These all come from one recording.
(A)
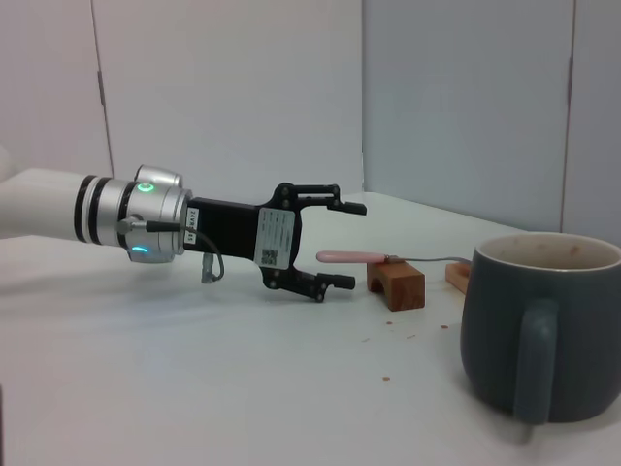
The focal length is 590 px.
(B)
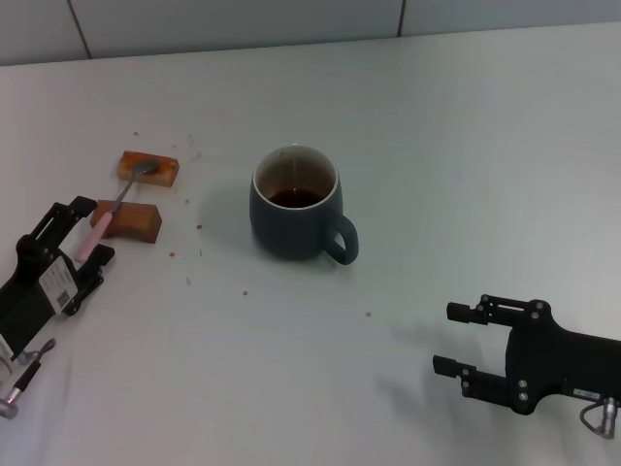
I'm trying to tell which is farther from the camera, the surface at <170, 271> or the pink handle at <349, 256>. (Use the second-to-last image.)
the surface at <170, 271>
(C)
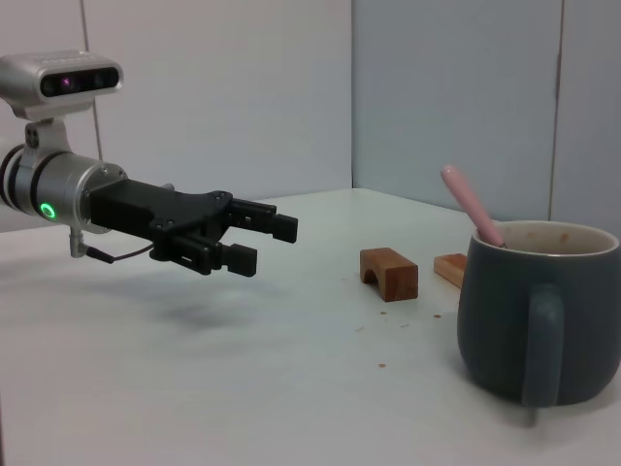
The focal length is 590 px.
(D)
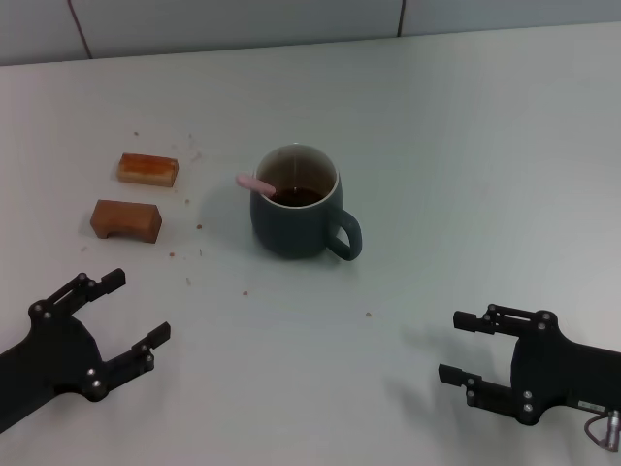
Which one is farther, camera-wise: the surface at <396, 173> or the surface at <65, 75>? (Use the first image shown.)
the surface at <396, 173>
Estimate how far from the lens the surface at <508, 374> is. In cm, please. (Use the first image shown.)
31.7 cm
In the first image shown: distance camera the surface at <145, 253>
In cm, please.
48.8 cm
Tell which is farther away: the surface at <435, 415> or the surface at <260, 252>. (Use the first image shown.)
the surface at <260, 252>
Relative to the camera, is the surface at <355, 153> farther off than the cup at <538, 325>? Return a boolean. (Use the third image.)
true
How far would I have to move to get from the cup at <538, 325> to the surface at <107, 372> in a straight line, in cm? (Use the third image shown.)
26.2 cm
